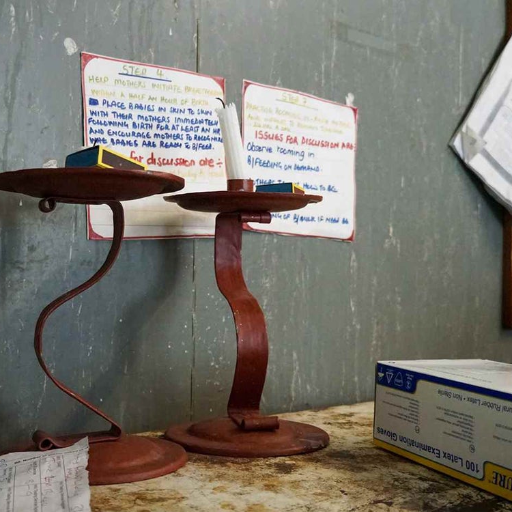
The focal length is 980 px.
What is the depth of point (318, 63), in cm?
126.5
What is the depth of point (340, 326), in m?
1.304
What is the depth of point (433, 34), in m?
1.408
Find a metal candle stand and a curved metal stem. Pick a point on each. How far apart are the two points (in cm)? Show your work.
Metal candle stand: pixel (107, 192), depth ~ 91.6 cm
Curved metal stem: pixel (39, 325), depth ~ 94.6 cm
Gap across the image ~ 14.3 cm
Depth gap = 94.6 - 91.6 = 3.0 cm
Total distance = sqrt(gap across the image**2 + depth gap**2) = sqrt(14.3**2 + 3.0**2) = 14.6 cm
